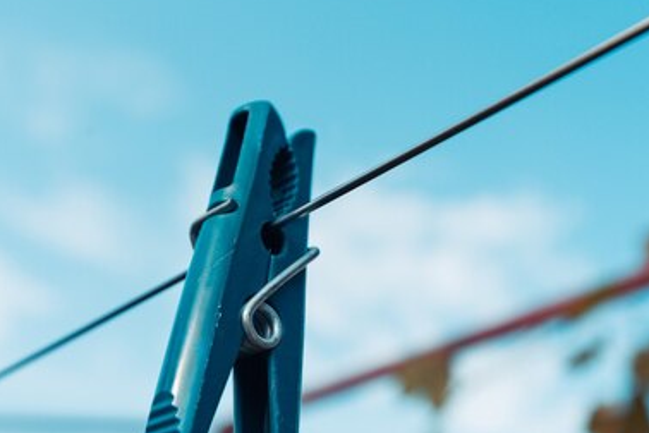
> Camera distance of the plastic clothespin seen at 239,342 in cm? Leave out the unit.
26.0
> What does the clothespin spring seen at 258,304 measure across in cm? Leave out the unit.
1.4
